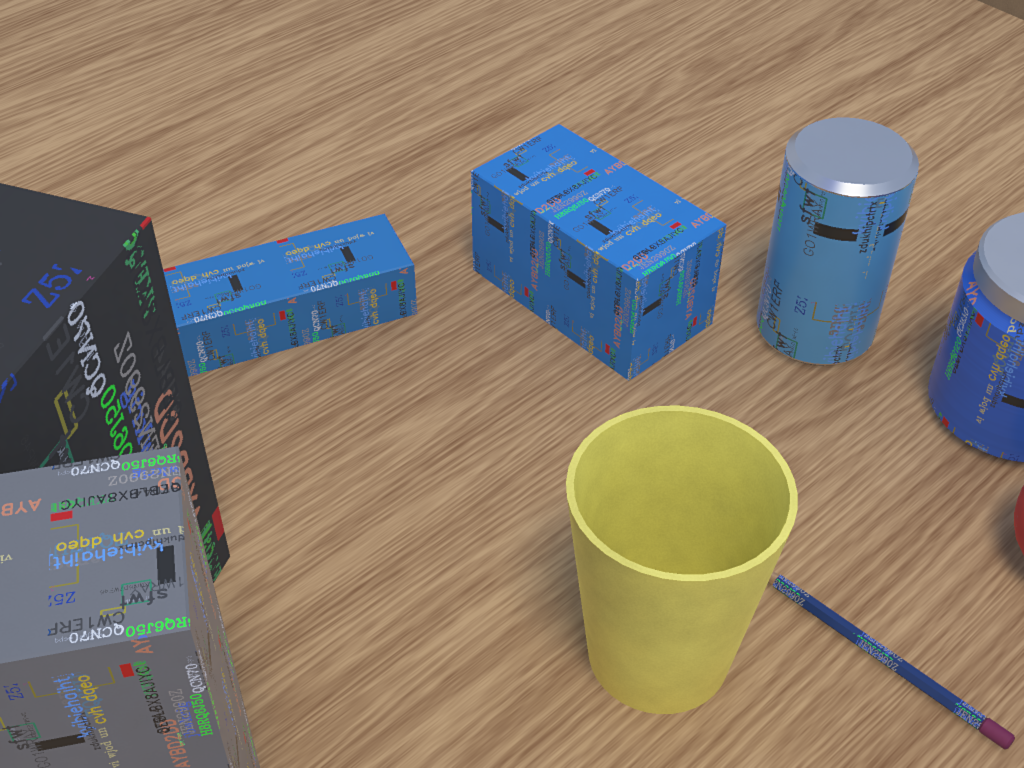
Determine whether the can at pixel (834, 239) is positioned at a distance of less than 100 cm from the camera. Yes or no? yes
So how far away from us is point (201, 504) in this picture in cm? 60.1 cm
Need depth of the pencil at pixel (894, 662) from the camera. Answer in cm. 59.7 cm
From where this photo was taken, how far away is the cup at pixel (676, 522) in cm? 59.6 cm
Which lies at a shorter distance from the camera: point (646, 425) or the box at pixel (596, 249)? point (646, 425)
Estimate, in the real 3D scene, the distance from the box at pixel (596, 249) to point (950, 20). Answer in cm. 46.3 cm
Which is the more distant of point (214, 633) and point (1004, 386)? point (1004, 386)
